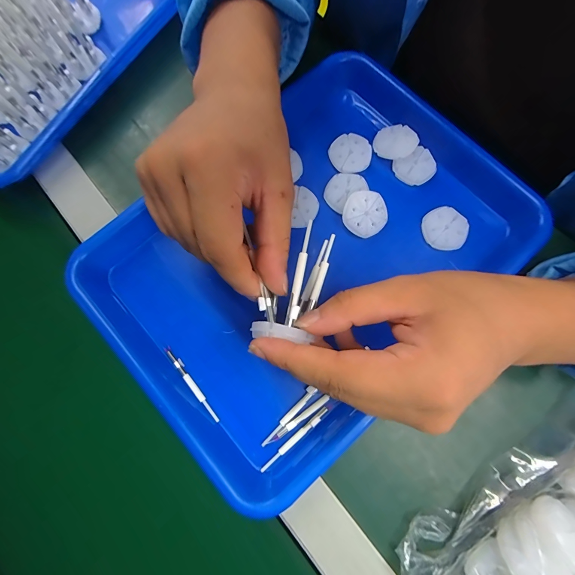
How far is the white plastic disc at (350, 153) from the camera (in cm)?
28.3
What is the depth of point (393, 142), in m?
0.280
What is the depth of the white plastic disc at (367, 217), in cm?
26.5
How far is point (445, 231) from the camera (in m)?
0.265
